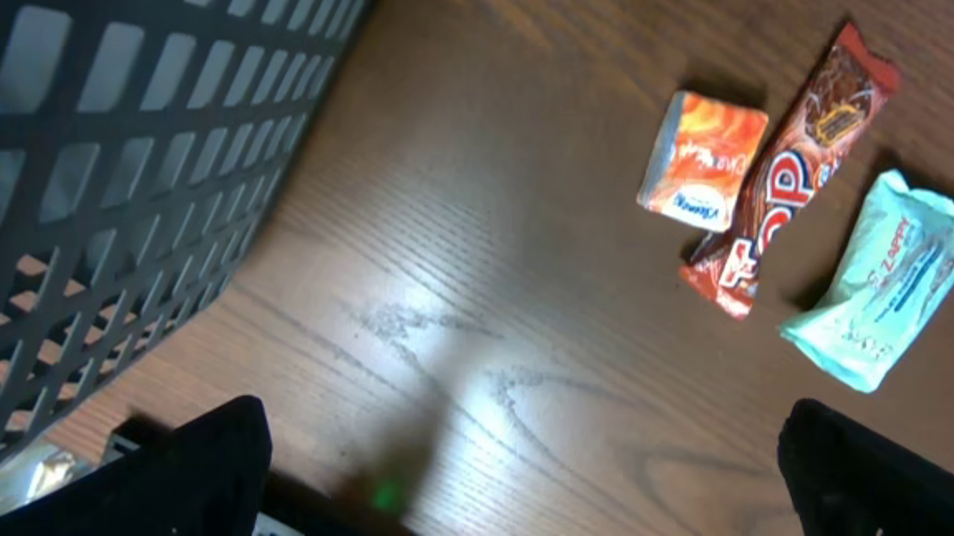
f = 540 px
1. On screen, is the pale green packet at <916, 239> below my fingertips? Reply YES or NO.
NO
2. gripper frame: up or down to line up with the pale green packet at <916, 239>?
down
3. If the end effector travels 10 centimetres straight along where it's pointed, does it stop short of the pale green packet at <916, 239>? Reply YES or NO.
YES
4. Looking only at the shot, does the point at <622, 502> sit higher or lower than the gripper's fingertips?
lower
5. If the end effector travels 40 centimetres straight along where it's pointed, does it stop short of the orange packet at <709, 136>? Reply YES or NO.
NO
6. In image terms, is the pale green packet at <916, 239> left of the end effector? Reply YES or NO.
NO
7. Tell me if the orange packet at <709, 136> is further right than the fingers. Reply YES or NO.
YES
